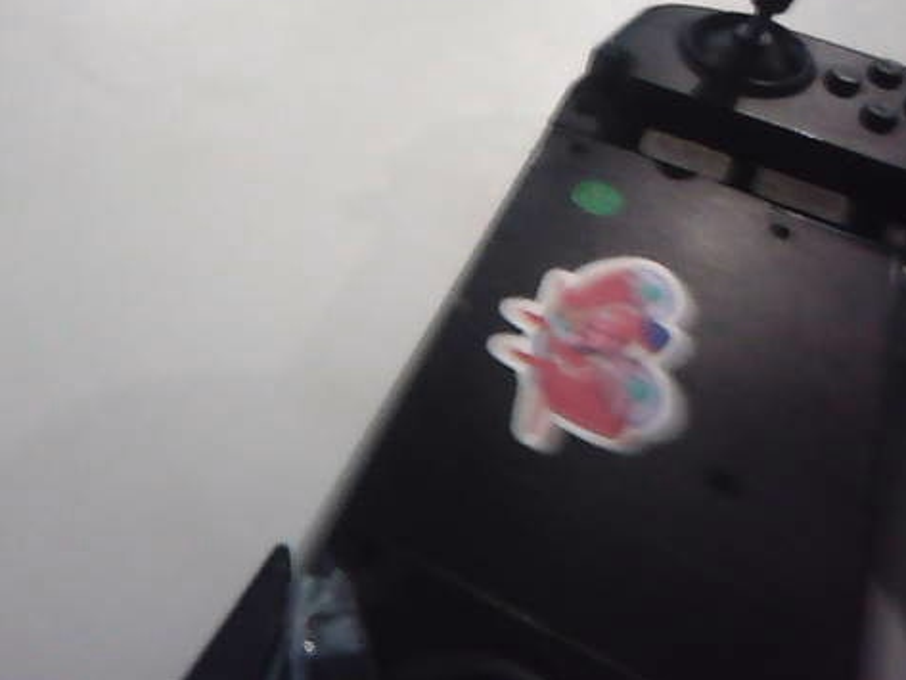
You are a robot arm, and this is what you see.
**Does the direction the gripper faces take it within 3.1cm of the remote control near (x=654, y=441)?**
no

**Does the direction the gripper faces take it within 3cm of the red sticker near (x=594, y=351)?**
no

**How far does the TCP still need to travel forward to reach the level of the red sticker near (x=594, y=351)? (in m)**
approximately 0.065m

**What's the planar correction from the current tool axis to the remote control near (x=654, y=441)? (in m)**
right 0.055m, then down 0.025m

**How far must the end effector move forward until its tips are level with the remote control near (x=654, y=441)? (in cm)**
approximately 4.9cm

